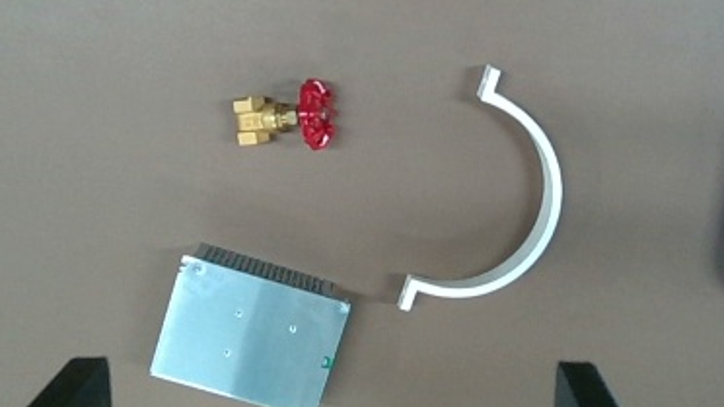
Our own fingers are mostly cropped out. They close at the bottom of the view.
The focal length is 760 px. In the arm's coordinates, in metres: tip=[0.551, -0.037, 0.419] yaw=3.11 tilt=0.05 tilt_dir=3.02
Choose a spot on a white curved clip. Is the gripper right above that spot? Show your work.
White curved clip: at (518, 263)
Where the gripper would land: (342, 148)
Offset right in the picture ≈ 0.133 m
Offset up in the picture ≈ -0.091 m
Picture right, in the arm's axes = (cos(yaw), sin(yaw)) = (cos(3.11), sin(3.11)) = (-1.000, 0.032)
Picture up, in the arm's axes = (-sin(yaw), cos(yaw)) = (-0.032, -1.000)
Move = offset right × picture right + offset up × picture up = 0.133 × (-1.000, 0.032) + (-0.091) × (-0.032, -1.000) = (-0.130, 0.095) m
Target = tip + move = (0.551, -0.037) + (-0.130, 0.095) = (0.421, 0.058) m
Distance to move = √((-0.130)² + 0.095²) = 0.161 m
Lined up (within 0.02 m)? 0.161 ≥ 0.02, so no
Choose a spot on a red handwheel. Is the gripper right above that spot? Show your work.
Red handwheel: at (316, 110)
Where the gripper would land: (342, 148)
Offset right in the picture ≈ -0.018 m
Offset up in the picture ≈ 0.033 m
Picture right, in the arm's axes = (cos(yaw), sin(yaw)) = (cos(3.11), sin(3.11)) = (-1.000, 0.032)
Picture up, in the arm's axes = (-sin(yaw), cos(yaw)) = (-0.032, -1.000)
Move = offset right × picture right + offset up × picture up = -0.018 × (-1.000, 0.032) + 0.033 × (-0.032, -1.000) = (0.017, -0.034) m
Target = tip + move = (0.551, -0.037) + (0.017, -0.034) = (0.568, -0.071) m
Distance to move = √(0.017² + (-0.034)²) = 0.038 m
Lined up (within 0.02 m)? 0.038 ≥ 0.02, so no
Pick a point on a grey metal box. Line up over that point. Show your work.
Grey metal box: at (253, 328)
Where the gripper would land: (342, 148)
Offset right in the picture ≈ -0.070 m
Offset up in the picture ≈ -0.129 m
Picture right, in the arm's axes = (cos(yaw), sin(yaw)) = (cos(3.11), sin(3.11)) = (-1.000, 0.032)
Picture up, in the arm's axes = (-sin(yaw), cos(yaw)) = (-0.032, -1.000)
Move = offset right × picture right + offset up × picture up = -0.070 × (-1.000, 0.032) + (-0.129) × (-0.032, -1.000) = (0.074, 0.127) m
Target = tip + move = (0.551, -0.037) + (0.074, 0.127) = (0.625, 0.090) m
Distance to move = √(0.074² + 0.127²) = 0.147 m
Lined up before the move (within 0.02 m)? 0.147 ≥ 0.02, so no
